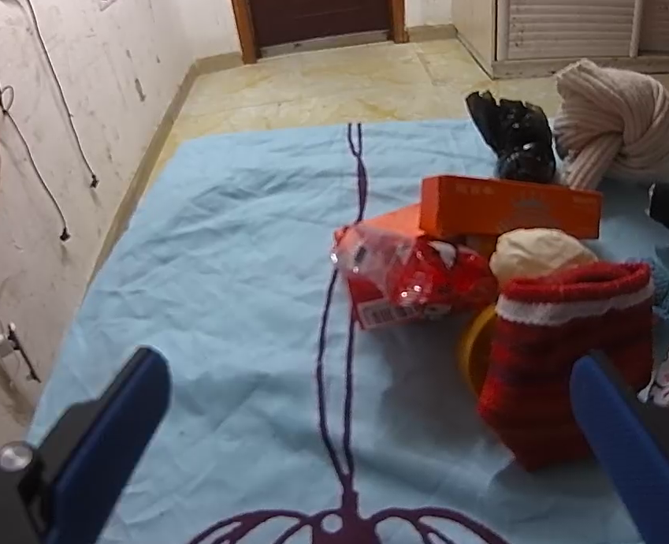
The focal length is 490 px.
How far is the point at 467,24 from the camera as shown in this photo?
2.125 meters

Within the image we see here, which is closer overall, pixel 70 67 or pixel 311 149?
pixel 311 149

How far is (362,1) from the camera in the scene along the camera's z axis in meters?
2.296

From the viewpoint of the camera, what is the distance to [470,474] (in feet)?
0.521

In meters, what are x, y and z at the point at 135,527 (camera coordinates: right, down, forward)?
(-0.078, 0.101, 0.160)

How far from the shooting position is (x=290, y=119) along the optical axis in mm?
1937

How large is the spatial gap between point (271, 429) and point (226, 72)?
2556 millimetres

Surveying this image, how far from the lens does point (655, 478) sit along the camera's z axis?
6.7 centimetres

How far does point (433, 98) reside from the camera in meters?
1.921

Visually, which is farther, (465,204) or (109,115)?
(109,115)

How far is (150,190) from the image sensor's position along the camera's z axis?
318 mm

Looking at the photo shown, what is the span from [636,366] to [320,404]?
4.70 inches

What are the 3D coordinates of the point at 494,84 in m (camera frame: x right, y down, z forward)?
(0.704, -0.822, 1.952)

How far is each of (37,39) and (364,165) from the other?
1212mm

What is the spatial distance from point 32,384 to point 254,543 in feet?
3.370

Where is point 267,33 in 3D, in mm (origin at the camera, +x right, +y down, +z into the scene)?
(-383, -1285, 2404)

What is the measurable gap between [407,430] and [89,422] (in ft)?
0.400

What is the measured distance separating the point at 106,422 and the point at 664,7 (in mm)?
2664

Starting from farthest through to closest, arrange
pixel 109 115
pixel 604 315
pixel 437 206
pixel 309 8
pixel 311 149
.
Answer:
1. pixel 309 8
2. pixel 109 115
3. pixel 311 149
4. pixel 437 206
5. pixel 604 315

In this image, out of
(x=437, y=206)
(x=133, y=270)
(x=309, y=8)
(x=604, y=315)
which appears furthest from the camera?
(x=309, y=8)

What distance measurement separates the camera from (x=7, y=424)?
0.809 m

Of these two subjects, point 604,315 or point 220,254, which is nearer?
point 604,315

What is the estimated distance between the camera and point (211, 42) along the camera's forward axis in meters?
2.387
